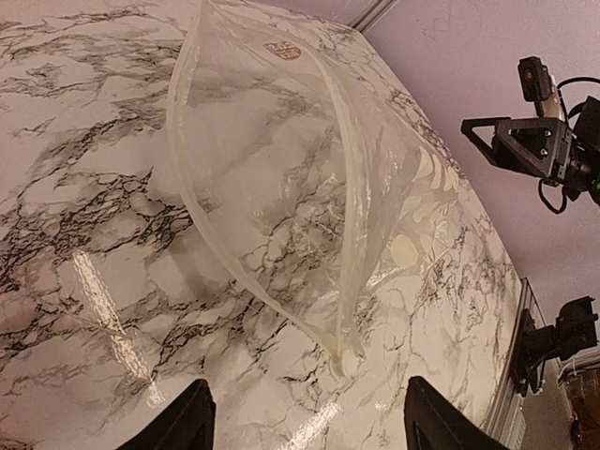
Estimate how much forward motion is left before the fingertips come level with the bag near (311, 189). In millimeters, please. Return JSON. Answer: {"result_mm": 224}
